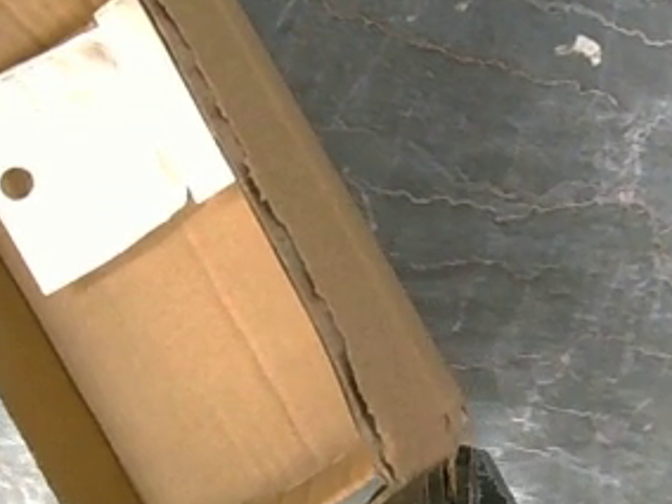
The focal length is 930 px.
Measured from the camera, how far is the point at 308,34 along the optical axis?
23.6 cm

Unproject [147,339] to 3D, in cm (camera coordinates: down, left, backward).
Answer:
(2.1, 4.4, -22.8)

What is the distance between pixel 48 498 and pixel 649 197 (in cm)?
16.8

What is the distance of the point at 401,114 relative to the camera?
230 mm

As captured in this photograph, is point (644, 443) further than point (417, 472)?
Yes

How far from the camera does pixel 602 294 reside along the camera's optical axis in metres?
0.219

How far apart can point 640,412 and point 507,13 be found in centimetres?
10.2

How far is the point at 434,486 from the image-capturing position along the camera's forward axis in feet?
0.402

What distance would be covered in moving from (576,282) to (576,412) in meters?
0.032

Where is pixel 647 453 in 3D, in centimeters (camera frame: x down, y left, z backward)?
(4.9, -7.6, -21.5)

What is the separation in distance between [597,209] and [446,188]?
0.122ft

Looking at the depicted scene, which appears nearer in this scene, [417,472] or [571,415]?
[417,472]

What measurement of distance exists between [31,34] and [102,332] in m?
0.069

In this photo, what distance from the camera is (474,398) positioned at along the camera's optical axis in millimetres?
223

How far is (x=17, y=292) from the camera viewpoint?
0.232 metres

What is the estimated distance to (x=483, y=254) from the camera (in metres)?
0.225

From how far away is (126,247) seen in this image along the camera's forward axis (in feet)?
0.738

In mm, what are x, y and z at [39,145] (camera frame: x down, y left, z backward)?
(-24, 67, -225)

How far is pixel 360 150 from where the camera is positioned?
0.232 metres

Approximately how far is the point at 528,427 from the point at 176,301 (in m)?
0.090
